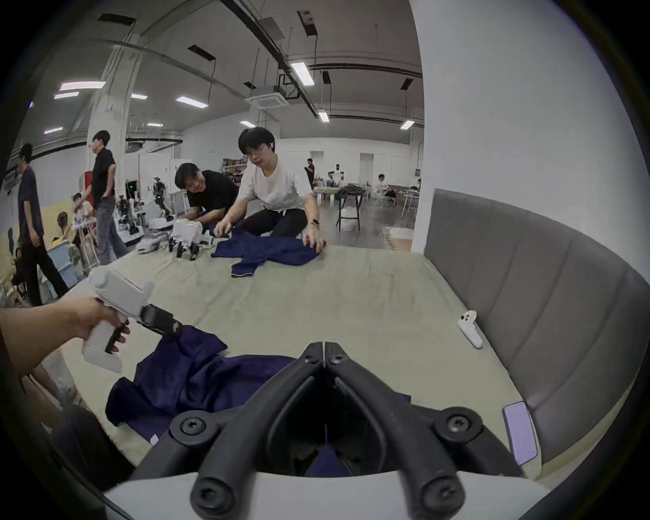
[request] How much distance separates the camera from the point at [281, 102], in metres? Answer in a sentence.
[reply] Measured from the camera, the point at [281, 102] is 4.354 metres away.
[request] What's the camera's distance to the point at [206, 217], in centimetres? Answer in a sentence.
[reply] The depth of the point at [206, 217] is 132.7 centimetres.
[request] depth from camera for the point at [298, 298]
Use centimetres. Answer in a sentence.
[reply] From the lens, the point at [298, 298] is about 59.8 centimetres away.
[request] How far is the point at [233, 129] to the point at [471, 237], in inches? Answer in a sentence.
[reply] The estimated distance from the point at [471, 237] to the point at [233, 129] is 409.7 inches.
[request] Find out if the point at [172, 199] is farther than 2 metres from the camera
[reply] Yes
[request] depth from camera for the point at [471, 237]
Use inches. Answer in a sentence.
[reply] From where the picture was taken, the point at [471, 237] is about 21.7 inches away.
